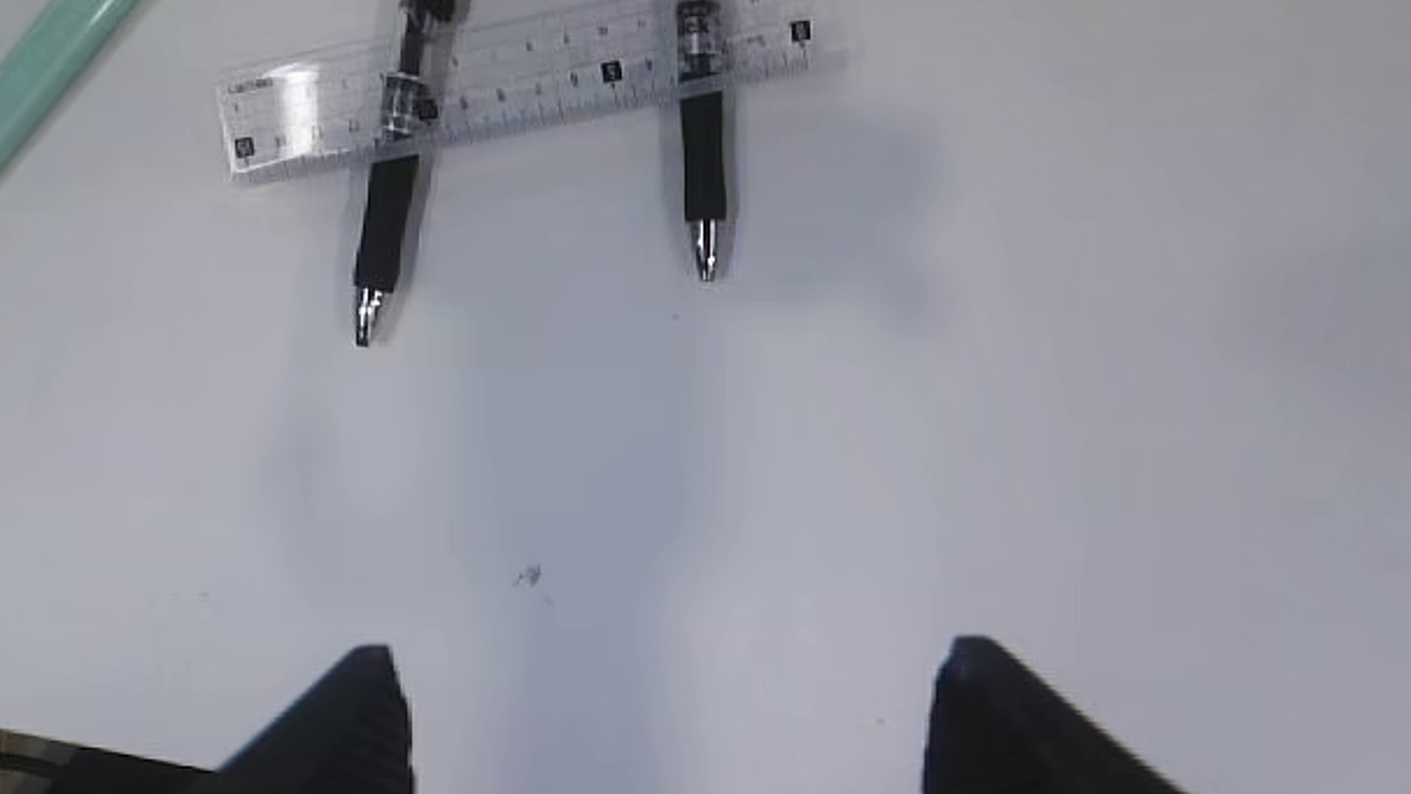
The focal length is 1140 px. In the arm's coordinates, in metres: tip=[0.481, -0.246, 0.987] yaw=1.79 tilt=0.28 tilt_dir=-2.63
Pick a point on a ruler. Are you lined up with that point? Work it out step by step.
Ruler: pixel (527, 59)
Where the gripper would land: (704, 414)
Gap right in the picture ≈ -0.048 m
Gap up in the picture ≈ 0.095 m
Picture right, in the arm's axes = (cos(yaw), sin(yaw)) = (cos(1.79), sin(1.79)) = (-0.217, 0.976)
Picture up, in the arm's axes = (-sin(yaw), cos(yaw)) = (-0.976, -0.217)
Move = gap right × picture right + gap up × picture up = -0.048 × (-0.217, 0.976) + 0.095 × (-0.976, -0.217) = (-0.082, -0.067) m
Target = tip + move = (0.481, -0.246) + (-0.082, -0.067) = (0.399, -0.313) m
Distance to move = √((-0.082)² + (-0.067)²) = 0.106 m
Lined up (within 0.02 m)? 0.106 ≥ 0.02, so no
